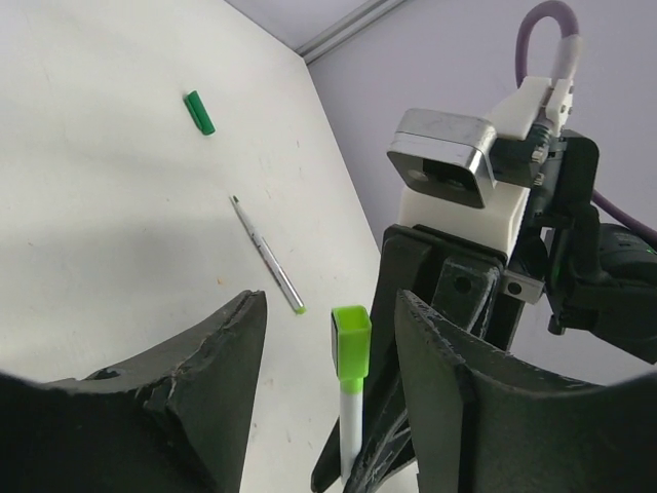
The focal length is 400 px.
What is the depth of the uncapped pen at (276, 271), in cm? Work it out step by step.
Physical size ≈ 13.5 cm
Opposite edges: (232, 196), (302, 313)
Size in the image = √((302 − 232)² + (313 − 196)²) = 136 px
Depth = focal length × physical size ÷ size in the image = 400 × 13.5 ÷ 136 = 39.7 cm
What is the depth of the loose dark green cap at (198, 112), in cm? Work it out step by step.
Physical size ≈ 4.2 cm
Opposite edges: (189, 93), (209, 135)
Size in the image = √((209 − 189)² + (135 − 93)²) = 47 px
Depth = focal length × physical size ÷ size in the image = 400 × 4.2 ÷ 47 = 35.7 cm
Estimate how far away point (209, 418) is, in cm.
8.6
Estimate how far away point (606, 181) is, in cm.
58.9
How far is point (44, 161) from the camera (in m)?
0.238
